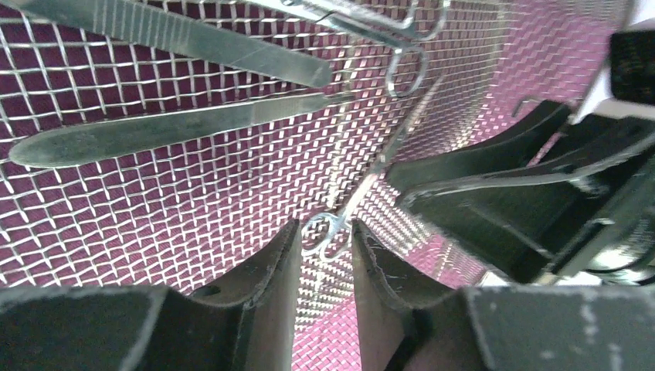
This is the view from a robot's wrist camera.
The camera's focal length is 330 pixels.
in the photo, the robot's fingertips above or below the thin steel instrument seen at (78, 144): below
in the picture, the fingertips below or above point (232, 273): above
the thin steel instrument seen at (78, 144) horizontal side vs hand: left
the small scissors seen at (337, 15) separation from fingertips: 8.8cm
